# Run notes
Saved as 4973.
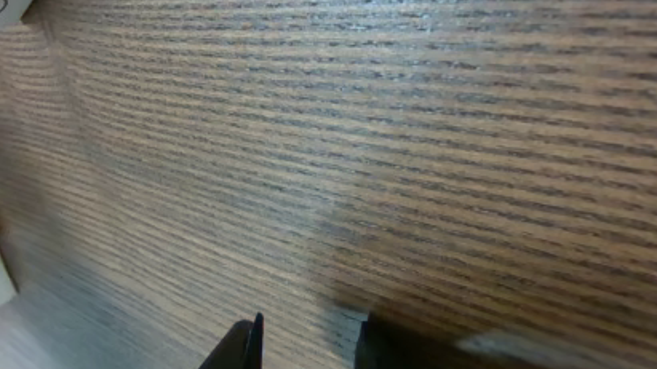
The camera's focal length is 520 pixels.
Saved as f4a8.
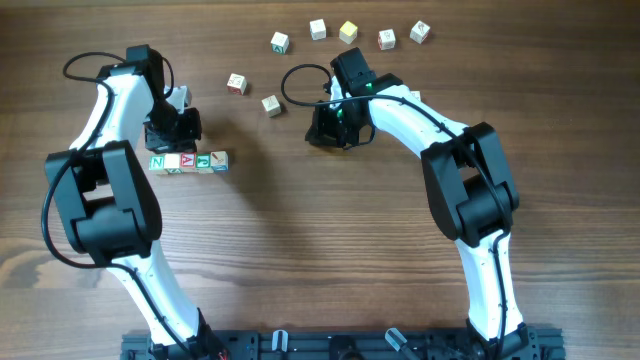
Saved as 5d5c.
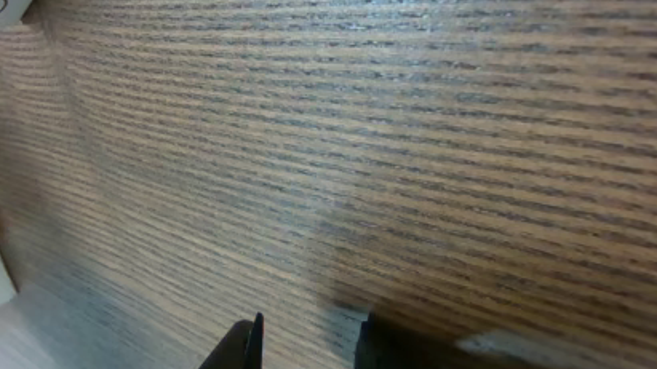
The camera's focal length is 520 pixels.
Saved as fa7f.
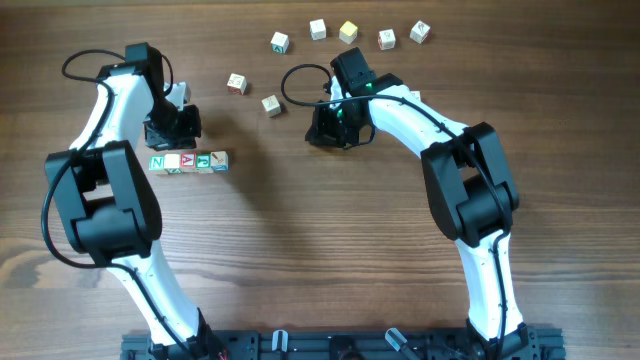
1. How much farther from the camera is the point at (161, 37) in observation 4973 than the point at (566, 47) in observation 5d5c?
1.5 inches
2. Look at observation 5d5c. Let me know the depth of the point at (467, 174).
2.8 inches
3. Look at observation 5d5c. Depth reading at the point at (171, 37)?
3.7 inches
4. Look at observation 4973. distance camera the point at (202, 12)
3.4 inches
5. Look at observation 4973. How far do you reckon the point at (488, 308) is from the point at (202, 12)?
2.6 inches
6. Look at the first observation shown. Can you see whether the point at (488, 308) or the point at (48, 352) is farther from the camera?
the point at (48, 352)
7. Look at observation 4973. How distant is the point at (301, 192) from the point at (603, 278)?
1.9 inches
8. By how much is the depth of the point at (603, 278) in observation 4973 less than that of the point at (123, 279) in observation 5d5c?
3.4 inches
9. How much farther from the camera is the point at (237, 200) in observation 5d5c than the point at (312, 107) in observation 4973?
0.9 inches
